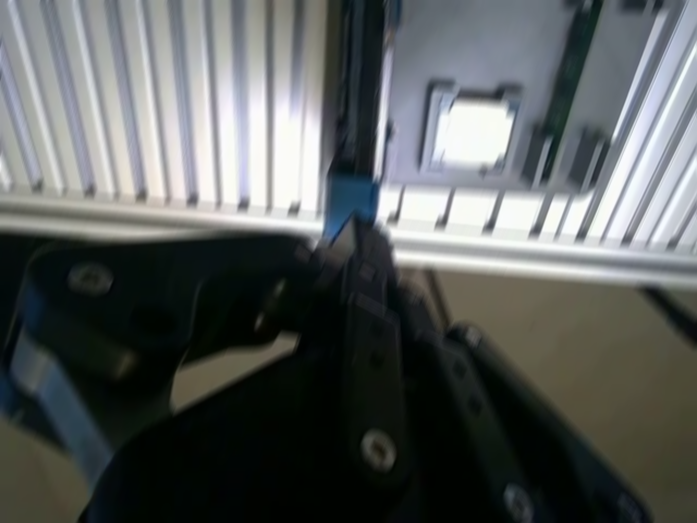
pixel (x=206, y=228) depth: 14.4 in
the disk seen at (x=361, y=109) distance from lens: 6.2 in
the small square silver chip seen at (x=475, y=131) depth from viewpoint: 11.8 in
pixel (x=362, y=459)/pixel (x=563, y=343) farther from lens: pixel (x=563, y=343)
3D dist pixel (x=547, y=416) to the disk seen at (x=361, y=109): 4.6 in
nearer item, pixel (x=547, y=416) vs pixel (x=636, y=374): pixel (x=547, y=416)
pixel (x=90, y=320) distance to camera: 2.6 in
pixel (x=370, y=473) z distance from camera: 2.4 in
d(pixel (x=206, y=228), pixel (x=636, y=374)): 69.2 in
